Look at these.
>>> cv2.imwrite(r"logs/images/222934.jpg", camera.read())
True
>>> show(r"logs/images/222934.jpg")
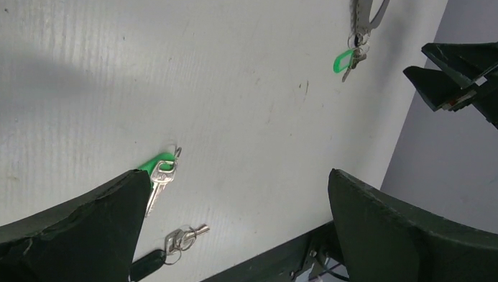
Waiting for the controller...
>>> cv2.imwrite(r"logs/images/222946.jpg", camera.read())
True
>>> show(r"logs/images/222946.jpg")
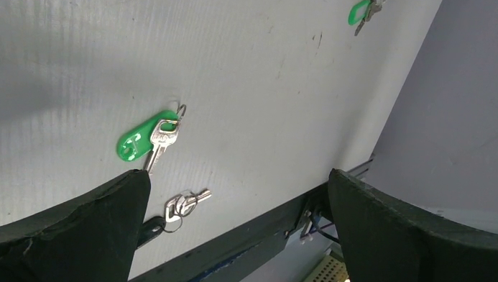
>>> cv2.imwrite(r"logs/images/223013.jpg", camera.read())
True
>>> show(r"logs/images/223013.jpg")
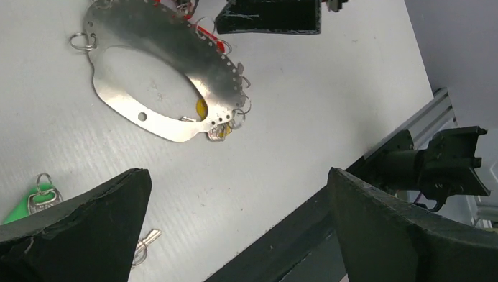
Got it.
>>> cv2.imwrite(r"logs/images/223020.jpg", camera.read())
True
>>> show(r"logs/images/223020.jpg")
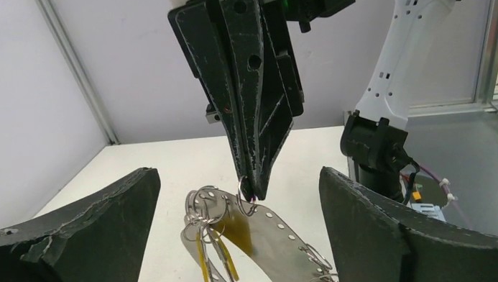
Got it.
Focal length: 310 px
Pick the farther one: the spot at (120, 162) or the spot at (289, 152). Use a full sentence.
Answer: For the spot at (120, 162) versus the spot at (289, 152), the deeper object is the spot at (120, 162).
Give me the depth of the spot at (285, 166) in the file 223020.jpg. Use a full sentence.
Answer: Along the camera's viewing axis, the spot at (285, 166) in the file 223020.jpg is 66.1 cm out.
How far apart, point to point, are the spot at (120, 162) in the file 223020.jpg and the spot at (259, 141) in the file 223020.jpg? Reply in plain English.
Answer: Straight-line distance, the spot at (120, 162) in the file 223020.jpg to the spot at (259, 141) in the file 223020.jpg: 71.8 cm.
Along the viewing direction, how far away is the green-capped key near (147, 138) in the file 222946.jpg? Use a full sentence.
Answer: The z-distance from the camera to the green-capped key near (147, 138) in the file 222946.jpg is 21.6 cm.
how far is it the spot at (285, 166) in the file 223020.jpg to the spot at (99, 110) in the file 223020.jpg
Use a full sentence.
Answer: The spot at (99, 110) in the file 223020.jpg lies at a distance from the spot at (285, 166) in the file 223020.jpg of about 60.8 cm.
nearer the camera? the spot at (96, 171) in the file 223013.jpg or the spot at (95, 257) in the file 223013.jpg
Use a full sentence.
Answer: Out of the spot at (96, 171) in the file 223013.jpg and the spot at (95, 257) in the file 223013.jpg, closest to the camera is the spot at (95, 257) in the file 223013.jpg.
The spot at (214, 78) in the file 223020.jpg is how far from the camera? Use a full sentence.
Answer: Looking through the camera, the spot at (214, 78) in the file 223020.jpg is about 19.3 cm away.
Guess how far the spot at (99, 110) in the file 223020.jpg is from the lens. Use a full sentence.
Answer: The estimated depth of the spot at (99, 110) in the file 223020.jpg from the camera is 92.5 cm.
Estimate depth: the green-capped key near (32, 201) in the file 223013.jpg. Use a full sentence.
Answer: Relative to the camera, the green-capped key near (32, 201) in the file 223013.jpg sits at a depth of 23.9 cm.
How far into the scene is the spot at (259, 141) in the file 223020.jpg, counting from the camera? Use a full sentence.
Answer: Relative to the camera, the spot at (259, 141) in the file 223020.jpg sits at a depth of 18.9 cm.
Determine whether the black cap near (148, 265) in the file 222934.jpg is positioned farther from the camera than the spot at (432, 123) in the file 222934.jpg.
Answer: no
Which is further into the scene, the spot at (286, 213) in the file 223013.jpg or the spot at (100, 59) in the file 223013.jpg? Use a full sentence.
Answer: In terms of distance to the camera, between the spot at (286, 213) in the file 223013.jpg and the spot at (100, 59) in the file 223013.jpg the larger belongs to the spot at (286, 213) in the file 223013.jpg.
